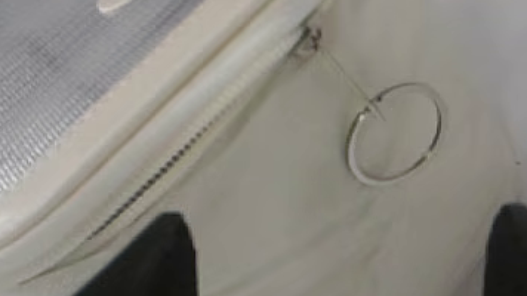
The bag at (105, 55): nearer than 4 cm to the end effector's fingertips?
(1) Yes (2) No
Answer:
(2)
